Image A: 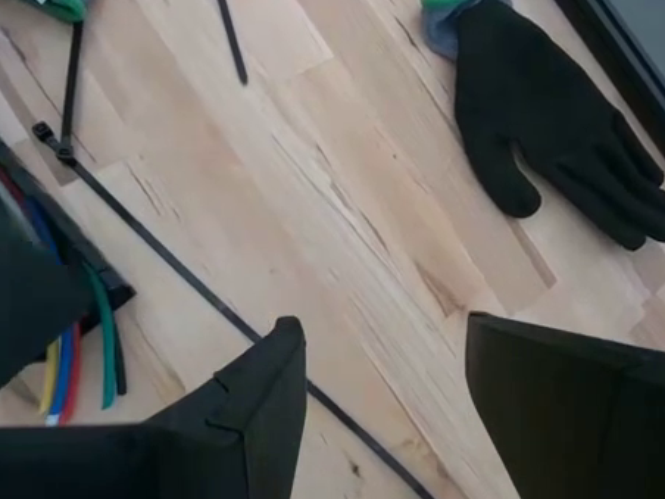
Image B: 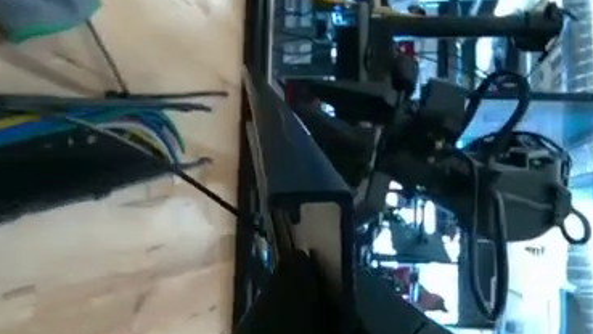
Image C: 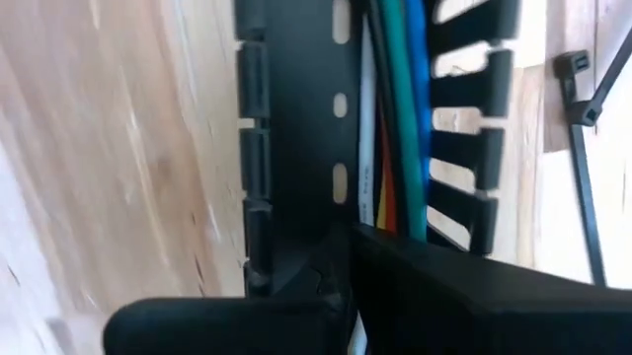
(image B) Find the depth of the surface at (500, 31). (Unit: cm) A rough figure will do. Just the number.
113
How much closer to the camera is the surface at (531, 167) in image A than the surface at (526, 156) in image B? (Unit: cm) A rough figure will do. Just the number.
15
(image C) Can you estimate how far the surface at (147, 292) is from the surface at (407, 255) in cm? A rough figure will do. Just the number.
9
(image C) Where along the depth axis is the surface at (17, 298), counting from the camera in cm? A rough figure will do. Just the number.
10
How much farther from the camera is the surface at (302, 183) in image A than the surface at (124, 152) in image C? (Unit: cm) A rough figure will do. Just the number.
19
